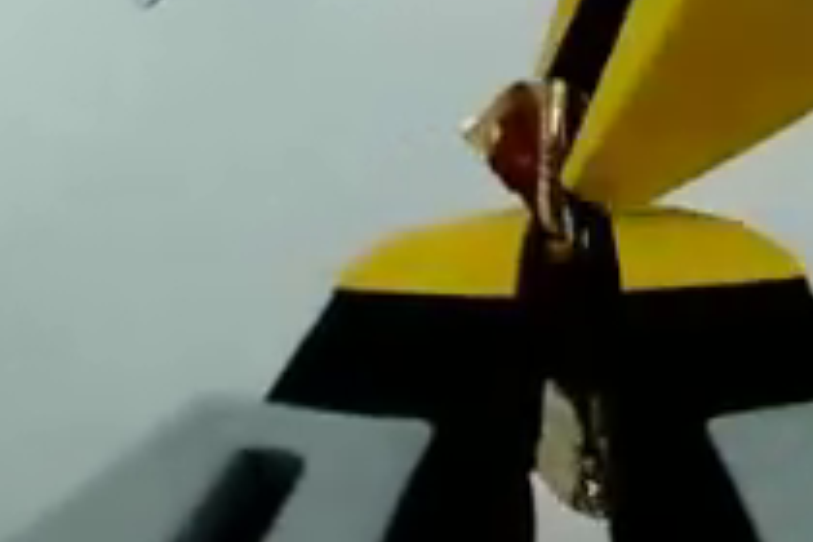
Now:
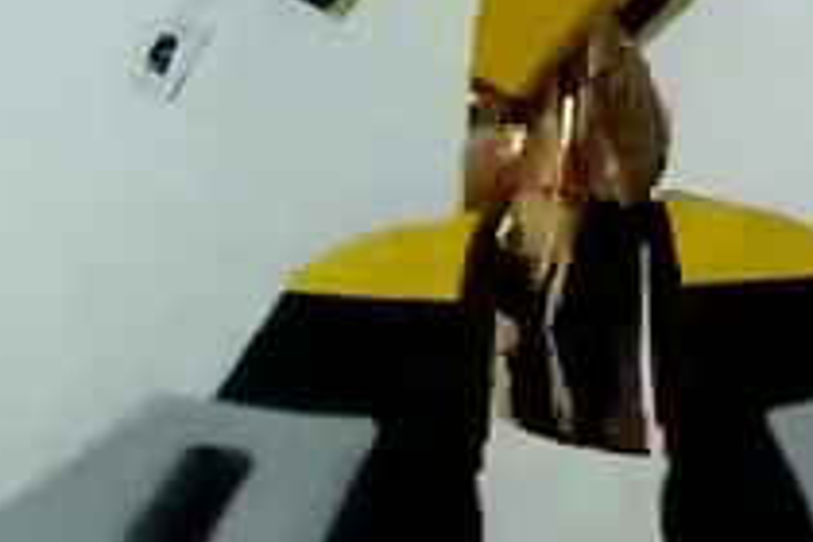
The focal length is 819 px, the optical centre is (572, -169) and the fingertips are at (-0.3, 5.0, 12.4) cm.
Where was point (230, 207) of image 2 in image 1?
[180, 131]
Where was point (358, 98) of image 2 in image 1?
[342, 67]
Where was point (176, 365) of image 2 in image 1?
[83, 267]
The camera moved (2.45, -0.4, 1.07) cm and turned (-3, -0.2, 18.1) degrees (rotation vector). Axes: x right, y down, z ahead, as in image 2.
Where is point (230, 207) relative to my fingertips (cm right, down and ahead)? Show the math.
Same point in image 1: (180, 131)
Lens distortion: too large to triangulate
Depth ≈ 29.5 cm
Right of the camera ≈ -14.3 cm
Down from the camera ≈ 15.7 cm
Offset = (right, down, depth) − fingertips = (-14.3, 15.7, 29.5) − (-0.3, 5.0, 12.4) = (-14.0, 10.7, 17.1) cm
Between the fingers? no
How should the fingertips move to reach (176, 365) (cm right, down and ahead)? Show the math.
Same point in image 1: (83, 267)
Lens distortion: too large to triangulate
Depth ≈ 24.7 cm
Right of the camera ≈ -15.9 cm
Down from the camera ≈ 21.4 cm
Offset = (right, down, depth) − fingertips = (-15.9, 21.4, 24.7) − (-0.3, 5.0, 12.4) = (-15.6, 16.4, 12.3) cm
Between the fingers? no
